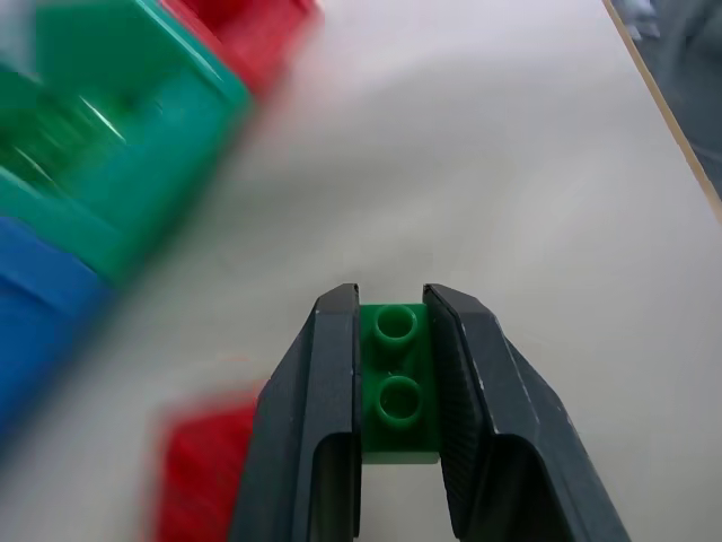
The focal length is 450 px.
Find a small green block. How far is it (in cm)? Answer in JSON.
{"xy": [399, 424], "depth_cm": 7.4}
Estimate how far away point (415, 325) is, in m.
0.085
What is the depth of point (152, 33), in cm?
20.0
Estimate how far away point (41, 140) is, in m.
0.231
